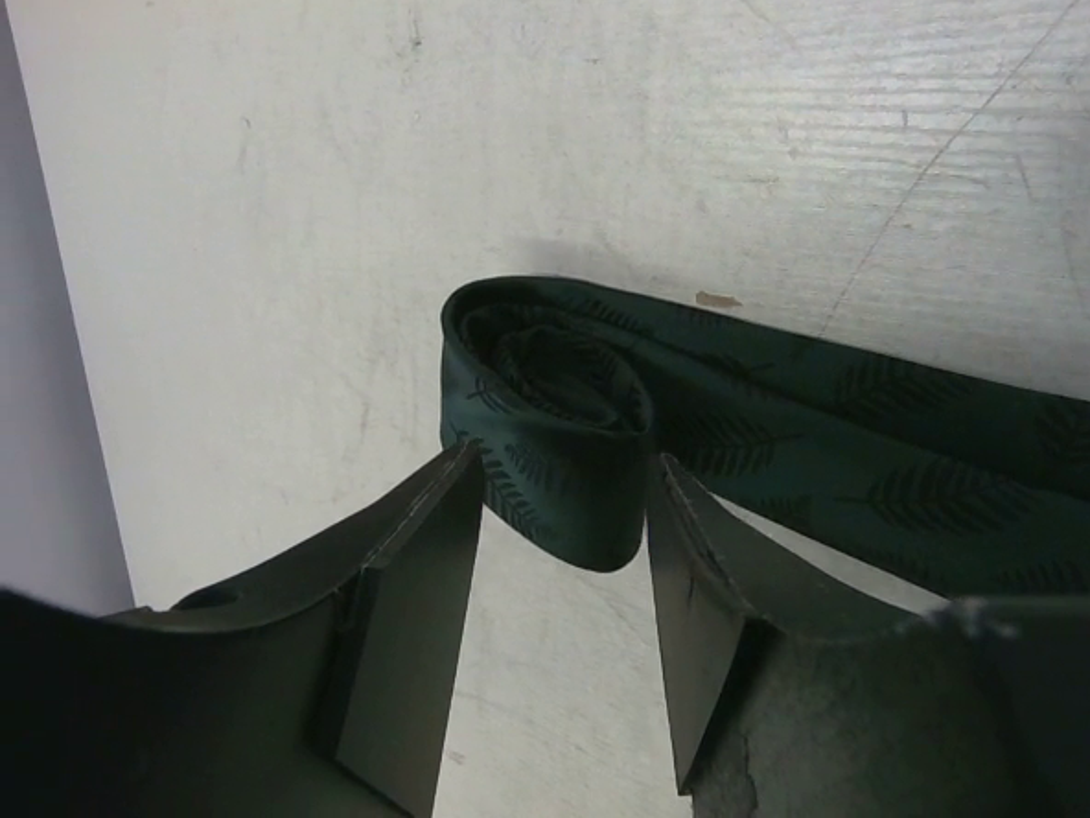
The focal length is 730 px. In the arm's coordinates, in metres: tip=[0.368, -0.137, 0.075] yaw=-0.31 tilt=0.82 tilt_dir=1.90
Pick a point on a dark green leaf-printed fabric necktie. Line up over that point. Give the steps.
Dark green leaf-printed fabric necktie: pixel (967, 485)
Going straight down, the gripper lands at: (599, 447)
Gap right in the image ≈ 0.070 m
Gap up in the image ≈ -0.004 m
Image right, in the arm's axes = (cos(yaw), sin(yaw)) = (cos(-0.31), sin(-0.31)) = (0.952, -0.305)
Image up, in the arm's axes = (-sin(yaw), cos(yaw)) = (0.305, 0.952)
Move = gap right * image right + gap up * image up = 0.070 * (0.952, -0.305) + (-0.004) * (0.305, 0.952) = (0.065, -0.025) m
Target = tip + move = (0.368, -0.137) + (0.065, -0.025) = (0.433, -0.162) m
Distance to move = sqrt(0.065^2 + (-0.025)^2) = 0.070 m
Already lined up (within 0.02 m)? 0.070 >= 0.02, so no
